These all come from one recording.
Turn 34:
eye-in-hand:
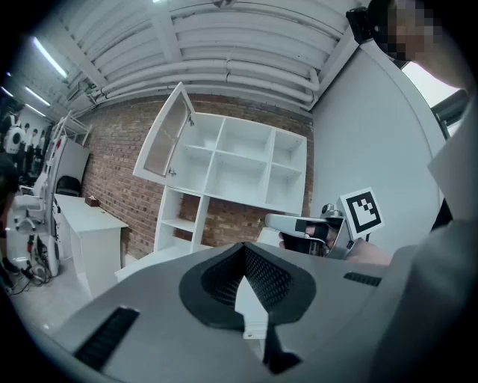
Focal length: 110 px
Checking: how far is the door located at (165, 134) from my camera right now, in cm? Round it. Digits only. 58
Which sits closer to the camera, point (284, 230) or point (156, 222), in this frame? point (284, 230)
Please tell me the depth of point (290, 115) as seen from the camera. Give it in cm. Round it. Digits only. 122
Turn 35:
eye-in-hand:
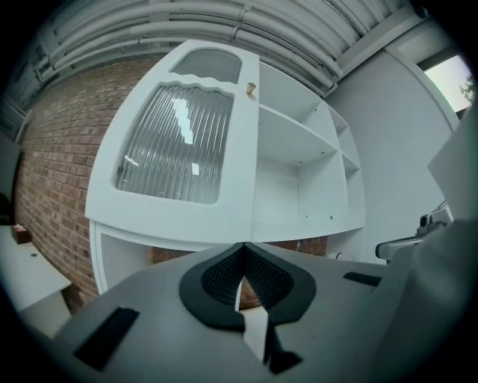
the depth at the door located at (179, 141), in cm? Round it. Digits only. 17
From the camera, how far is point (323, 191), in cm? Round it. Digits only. 42
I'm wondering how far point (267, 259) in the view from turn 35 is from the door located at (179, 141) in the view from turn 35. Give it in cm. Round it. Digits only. 21
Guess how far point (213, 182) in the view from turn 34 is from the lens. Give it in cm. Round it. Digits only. 93
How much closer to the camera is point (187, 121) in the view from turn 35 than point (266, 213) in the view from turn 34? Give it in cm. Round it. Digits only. 85
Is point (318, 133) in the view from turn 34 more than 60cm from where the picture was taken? yes
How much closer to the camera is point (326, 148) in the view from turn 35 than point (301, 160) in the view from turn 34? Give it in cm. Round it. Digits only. 47
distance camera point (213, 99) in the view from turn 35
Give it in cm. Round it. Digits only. 20
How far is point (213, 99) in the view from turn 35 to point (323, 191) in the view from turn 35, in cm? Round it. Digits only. 51
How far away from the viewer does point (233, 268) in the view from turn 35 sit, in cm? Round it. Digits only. 8
